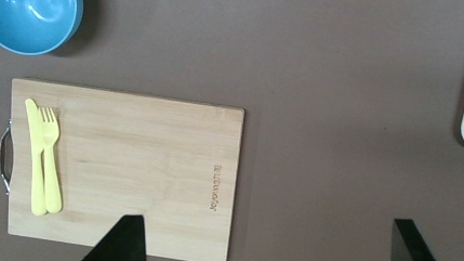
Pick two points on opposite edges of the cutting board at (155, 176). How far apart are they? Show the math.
True span ≈ 32.3 cm
Opposite edges: (14, 157), (235, 187)
Span in the image = √((235 − 14)² + (187 − 157)²) = 223 px
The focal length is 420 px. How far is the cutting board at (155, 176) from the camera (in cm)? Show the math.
Distance = focal length × true span ÷ span in the image = 420 × 32.3 ÷ 223 = 60.8 cm
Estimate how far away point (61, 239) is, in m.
0.62
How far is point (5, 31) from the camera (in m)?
0.55
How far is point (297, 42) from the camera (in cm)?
58.3
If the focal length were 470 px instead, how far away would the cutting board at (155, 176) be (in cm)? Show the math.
Distance = focal length × true span ÷ span in the image = 470 × 32.3 ÷ 223 = 68.1 cm
